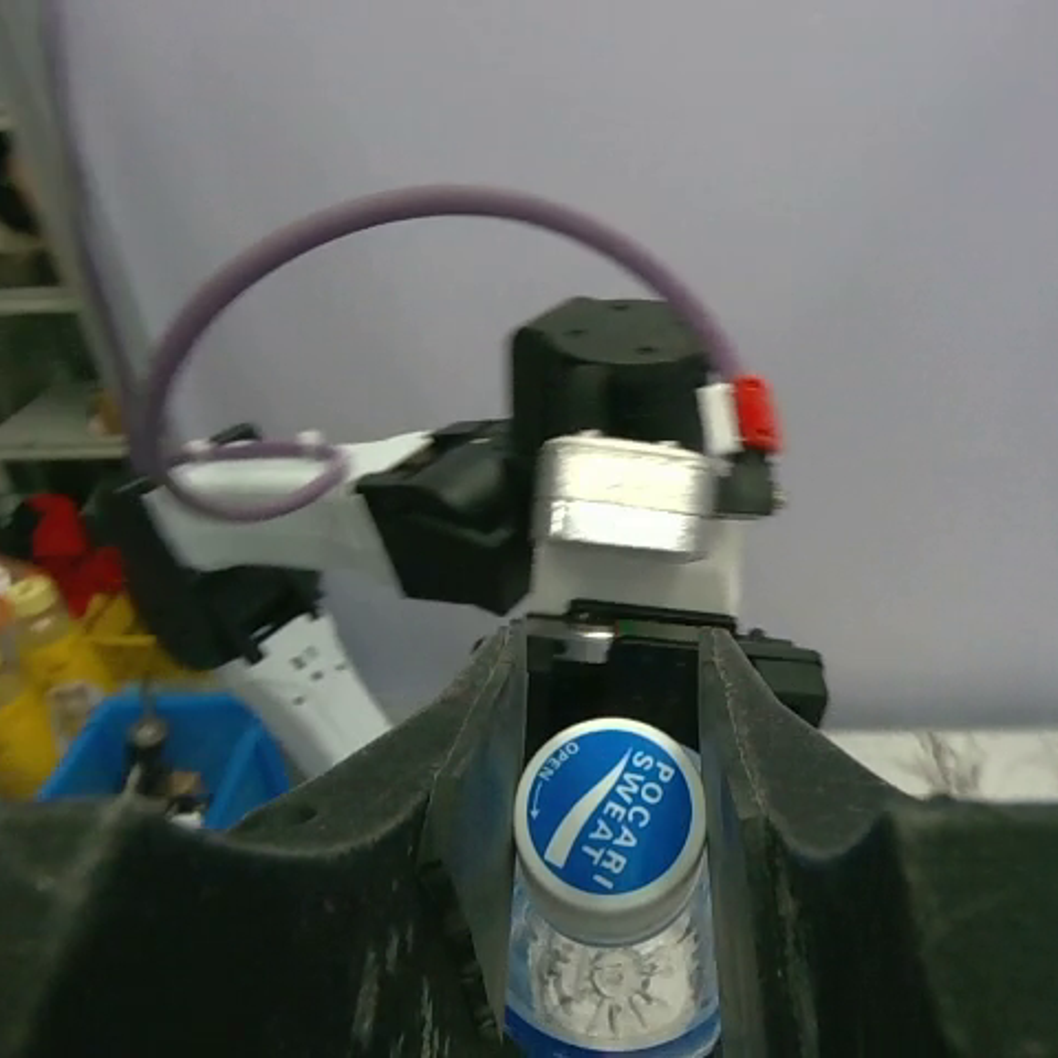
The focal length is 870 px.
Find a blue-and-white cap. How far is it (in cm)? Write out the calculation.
Location: (609, 805)
Edge pixels: (609, 719), (609, 944)
Size in the image = 944 − 719 = 225 px
Real size ≈ 2.9 cm
Depth = focal length × real size ÷ size in the image = 870 × 2.9 ÷ 225 = 11.2 cm
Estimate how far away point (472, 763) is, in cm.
9.2
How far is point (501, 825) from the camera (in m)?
0.096
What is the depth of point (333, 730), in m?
0.543
